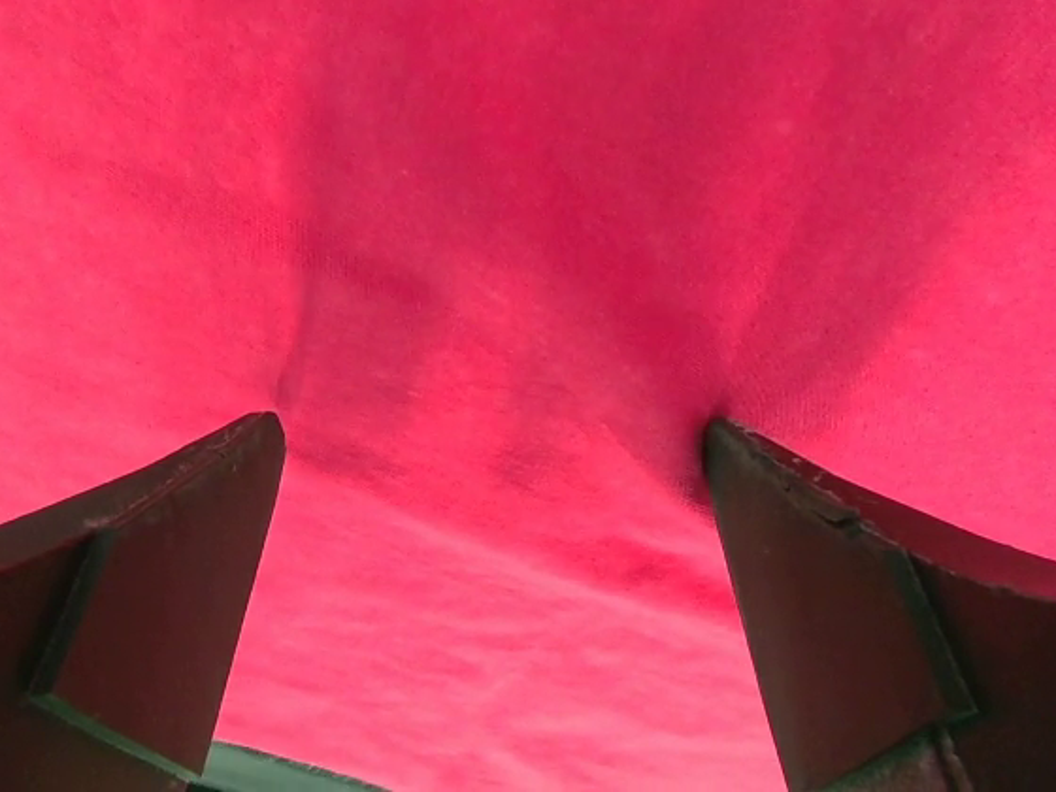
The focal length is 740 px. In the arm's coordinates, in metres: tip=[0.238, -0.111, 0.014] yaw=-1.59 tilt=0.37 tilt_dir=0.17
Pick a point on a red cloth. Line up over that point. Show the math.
Red cloth: pixel (491, 183)
Spot straight below the gripper: (493, 428)
Gap right in the picture ≈ 0.000 m
Gap up in the picture ≈ 0.052 m
Picture right, in the arm's axes = (cos(yaw), sin(yaw)) = (cos(-1.59), sin(-1.59)) = (-0.019, -1.000)
Picture up, in the arm's axes = (-sin(yaw), cos(yaw)) = (1.000, -0.019)
Move = gap right * picture right + gap up * picture up = 0.000 * (-0.019, -1.000) + 0.052 * (1.000, -0.019) = (0.052, -0.001) m
Goal = tip + move = (0.238, -0.111) + (0.052, -0.001) = (0.290, -0.112) m
Length of the move = sqrt(0.052^2 + (-0.001)^2) = 0.052 m
Lined up to begin with (within 0.02 m)? 0.052 >= 0.02, so no
